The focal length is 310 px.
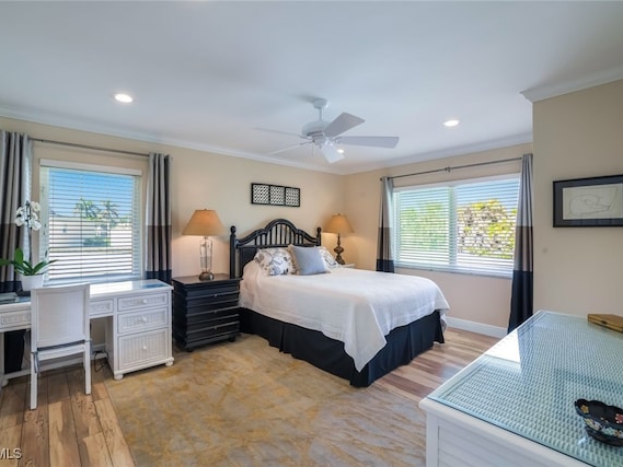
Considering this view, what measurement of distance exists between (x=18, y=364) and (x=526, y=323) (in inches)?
161

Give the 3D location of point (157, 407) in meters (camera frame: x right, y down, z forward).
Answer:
(-1.21, 1.36, 2.33)

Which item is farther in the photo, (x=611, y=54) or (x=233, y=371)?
(x=233, y=371)

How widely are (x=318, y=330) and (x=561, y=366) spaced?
2.13m

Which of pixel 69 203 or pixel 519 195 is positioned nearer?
pixel 69 203

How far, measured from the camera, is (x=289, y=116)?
10.1 ft

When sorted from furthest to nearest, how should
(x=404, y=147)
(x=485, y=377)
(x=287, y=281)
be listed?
(x=404, y=147) > (x=287, y=281) > (x=485, y=377)

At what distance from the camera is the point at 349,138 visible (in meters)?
2.77

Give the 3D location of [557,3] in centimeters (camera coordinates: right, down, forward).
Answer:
(126, -118, 164)

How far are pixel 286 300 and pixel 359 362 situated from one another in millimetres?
1091

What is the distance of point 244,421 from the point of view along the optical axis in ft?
7.16

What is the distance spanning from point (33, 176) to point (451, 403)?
3916 millimetres

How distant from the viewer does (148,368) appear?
2964mm

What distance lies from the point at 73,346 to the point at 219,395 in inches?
49.7

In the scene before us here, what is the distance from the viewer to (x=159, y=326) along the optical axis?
3.03 meters

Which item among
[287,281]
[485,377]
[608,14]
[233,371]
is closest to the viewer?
[485,377]

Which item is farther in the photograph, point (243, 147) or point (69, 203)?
point (243, 147)

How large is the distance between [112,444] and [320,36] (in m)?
2.88

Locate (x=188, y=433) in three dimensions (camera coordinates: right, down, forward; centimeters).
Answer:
(-84, 136, 204)

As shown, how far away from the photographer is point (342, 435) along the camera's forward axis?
207cm

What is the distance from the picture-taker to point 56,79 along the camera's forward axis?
226 centimetres

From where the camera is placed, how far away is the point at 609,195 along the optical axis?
2370 mm

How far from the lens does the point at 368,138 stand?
272 centimetres
